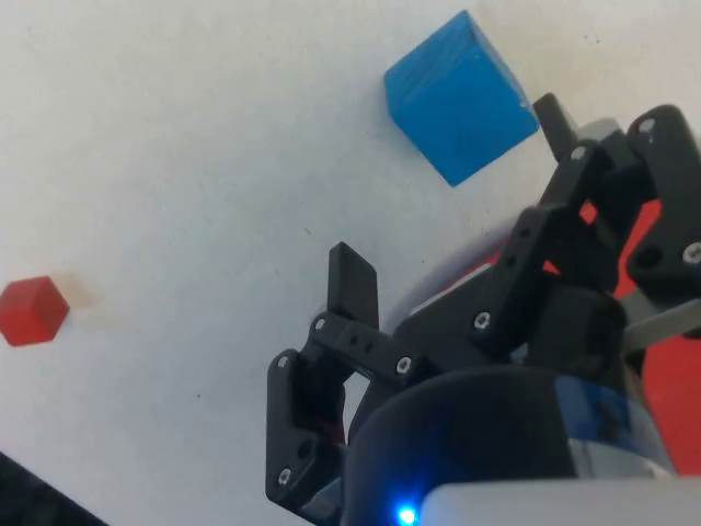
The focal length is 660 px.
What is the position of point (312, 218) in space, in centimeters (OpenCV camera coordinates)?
(-2.3, -3.3, 38.9)

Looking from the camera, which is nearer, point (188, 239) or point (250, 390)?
point (188, 239)

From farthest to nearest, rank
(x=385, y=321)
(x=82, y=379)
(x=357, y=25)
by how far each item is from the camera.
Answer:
(x=82, y=379)
(x=385, y=321)
(x=357, y=25)

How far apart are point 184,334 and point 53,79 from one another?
181 millimetres

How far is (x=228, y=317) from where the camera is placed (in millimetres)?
439

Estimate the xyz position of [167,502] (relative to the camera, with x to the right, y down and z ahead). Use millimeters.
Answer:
(-158, 194, 572)

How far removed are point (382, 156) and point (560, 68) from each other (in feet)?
0.32

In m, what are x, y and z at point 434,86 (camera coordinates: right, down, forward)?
(0.035, -0.081, 0.286)

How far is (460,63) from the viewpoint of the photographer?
0.28 metres

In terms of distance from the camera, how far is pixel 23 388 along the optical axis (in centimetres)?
48.4

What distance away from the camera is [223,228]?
15.51 inches

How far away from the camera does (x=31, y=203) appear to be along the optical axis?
385mm

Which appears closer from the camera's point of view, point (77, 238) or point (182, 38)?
point (182, 38)

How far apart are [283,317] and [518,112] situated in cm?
21.2

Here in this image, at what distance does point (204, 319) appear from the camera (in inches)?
17.32

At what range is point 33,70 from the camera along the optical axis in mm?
336

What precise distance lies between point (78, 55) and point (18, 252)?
14.0cm

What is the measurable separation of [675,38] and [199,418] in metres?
0.39

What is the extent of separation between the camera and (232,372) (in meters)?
0.47

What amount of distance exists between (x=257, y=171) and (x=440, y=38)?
0.404ft

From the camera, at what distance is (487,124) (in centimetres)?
29.7

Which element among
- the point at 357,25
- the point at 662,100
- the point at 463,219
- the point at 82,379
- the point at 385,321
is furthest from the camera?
the point at 82,379

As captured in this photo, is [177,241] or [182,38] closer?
[182,38]
